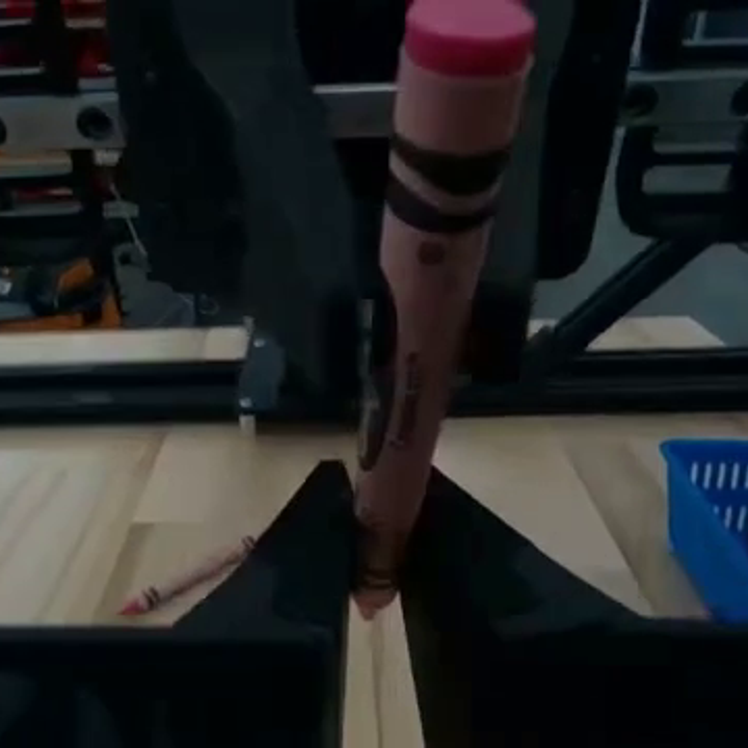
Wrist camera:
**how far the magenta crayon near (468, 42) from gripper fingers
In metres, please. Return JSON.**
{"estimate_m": 0.078}

